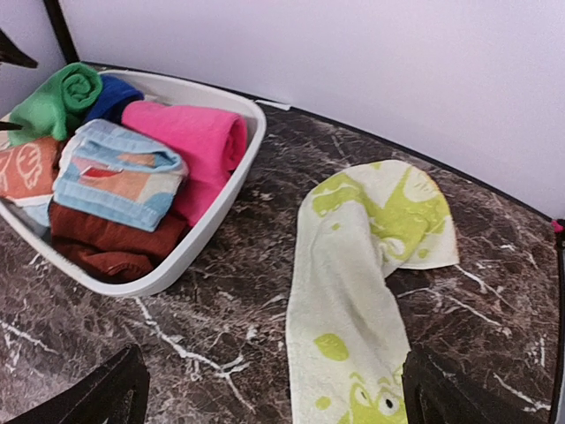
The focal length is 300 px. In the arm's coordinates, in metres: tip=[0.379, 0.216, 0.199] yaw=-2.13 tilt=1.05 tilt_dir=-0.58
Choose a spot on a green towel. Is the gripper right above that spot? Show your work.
Green towel: pixel (54, 110)
Spot straight below the gripper: (268, 385)
Offset right in the picture: about -0.244 m
Offset up in the picture: about 0.230 m
Picture right, in the arm's axes = (cos(yaw), sin(yaw)) = (cos(-2.13), sin(-2.13)) = (-0.531, -0.848)
Picture up, in the arm's axes = (-sin(yaw), cos(yaw)) = (0.848, -0.531)
Move = offset right * picture right + offset up * picture up = -0.244 * (-0.531, -0.848) + 0.230 * (0.848, -0.531) = (0.325, 0.085) m
Goal = tip + move = (0.379, 0.216) + (0.325, 0.085) = (0.704, 0.301) m
Distance to move = sqrt(0.325^2 + 0.085^2) = 0.336 m
Lined up (within 0.02 m)? 0.336 >= 0.02, so no
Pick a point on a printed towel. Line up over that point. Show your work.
Printed towel: pixel (120, 177)
Spot straight below the gripper: (268, 385)
Offset right in the picture: about -0.145 m
Offset up in the picture: about 0.165 m
Picture right, in the arm's axes = (cos(yaw), sin(yaw)) = (cos(-2.13), sin(-2.13)) = (-0.531, -0.848)
Picture up, in the arm's axes = (-sin(yaw), cos(yaw)) = (0.848, -0.531)
Move = offset right * picture right + offset up * picture up = -0.145 * (-0.531, -0.848) + 0.165 * (0.848, -0.531) = (0.217, 0.035) m
Goal = tip + move = (0.379, 0.216) + (0.217, 0.035) = (0.596, 0.251) m
Distance to move = sqrt(0.217^2 + 0.035^2) = 0.220 m
Lined up before the move (within 0.02 m)? 0.220 >= 0.02, so no
